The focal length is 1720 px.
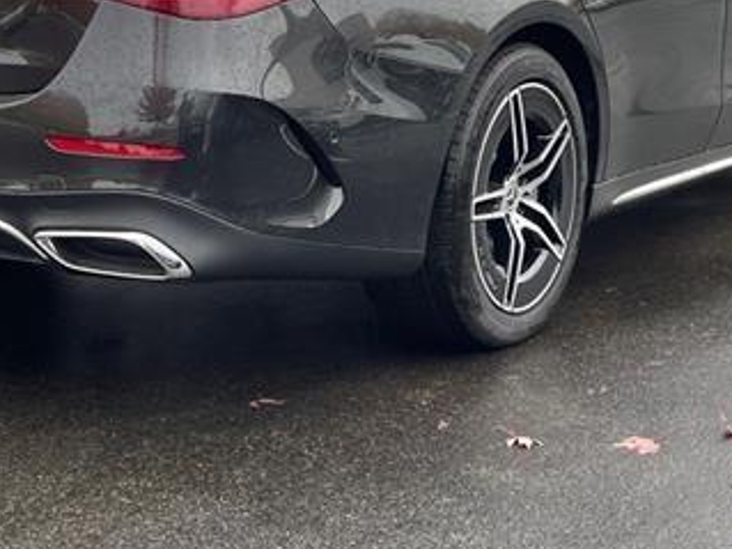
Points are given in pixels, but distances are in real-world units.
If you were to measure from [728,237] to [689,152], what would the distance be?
2.41ft

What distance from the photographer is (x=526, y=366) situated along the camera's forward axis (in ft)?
15.0

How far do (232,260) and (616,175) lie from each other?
1615mm

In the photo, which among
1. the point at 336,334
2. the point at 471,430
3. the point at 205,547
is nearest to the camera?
the point at 205,547

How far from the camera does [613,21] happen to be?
16.0 ft

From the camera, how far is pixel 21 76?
3759mm

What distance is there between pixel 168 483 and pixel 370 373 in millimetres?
902

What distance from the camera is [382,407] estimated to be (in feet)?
13.8

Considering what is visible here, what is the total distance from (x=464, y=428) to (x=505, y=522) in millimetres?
561

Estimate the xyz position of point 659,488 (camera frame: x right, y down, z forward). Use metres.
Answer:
(0.63, 0.45, 3.75)

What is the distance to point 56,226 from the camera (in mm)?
3752

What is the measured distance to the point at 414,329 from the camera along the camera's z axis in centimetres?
454

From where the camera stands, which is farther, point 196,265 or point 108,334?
point 108,334

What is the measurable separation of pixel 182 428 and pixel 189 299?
1.16 meters

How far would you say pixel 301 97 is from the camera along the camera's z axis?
3833mm

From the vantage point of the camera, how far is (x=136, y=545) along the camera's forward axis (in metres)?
3.40

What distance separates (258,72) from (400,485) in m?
0.95

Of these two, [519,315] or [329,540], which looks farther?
[519,315]

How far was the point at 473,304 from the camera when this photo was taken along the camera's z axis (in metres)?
4.47

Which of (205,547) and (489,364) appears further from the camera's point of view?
(489,364)

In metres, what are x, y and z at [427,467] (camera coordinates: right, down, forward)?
(0.14, 0.42, 3.83)

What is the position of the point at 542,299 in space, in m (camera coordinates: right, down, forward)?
(0.48, 0.07, 4.76)

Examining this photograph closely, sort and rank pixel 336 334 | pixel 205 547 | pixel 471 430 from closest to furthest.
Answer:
pixel 205 547
pixel 471 430
pixel 336 334
